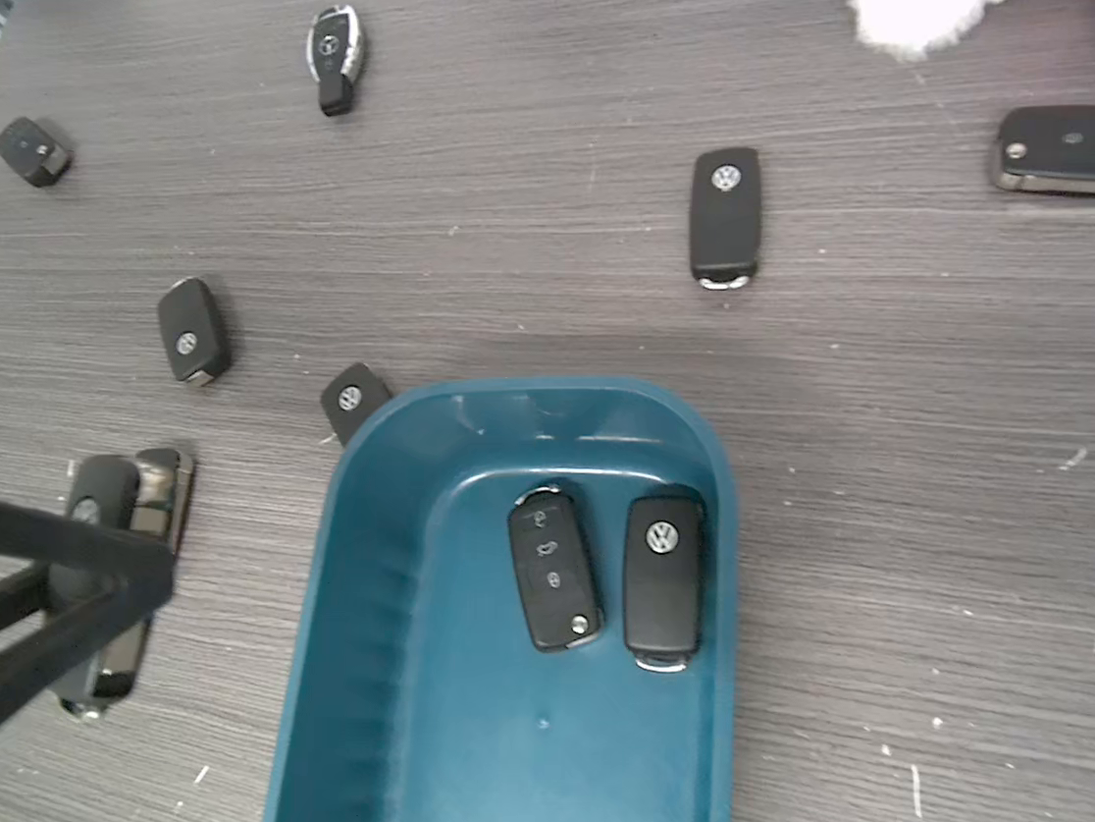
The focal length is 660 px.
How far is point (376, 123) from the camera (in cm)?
42.5
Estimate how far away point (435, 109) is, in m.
0.414
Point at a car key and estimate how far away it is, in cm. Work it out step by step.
Location: (546, 527)
Edges: (535, 490), (570, 646)
Size in pixels = √((570 − 535)² + (646 − 490)²) = 160 px
Real size ≈ 6.6 cm
Distance = focal length × real size / size in pixels = 660 × 6.6 / 160 = 27.2 cm
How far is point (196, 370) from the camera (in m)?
0.389
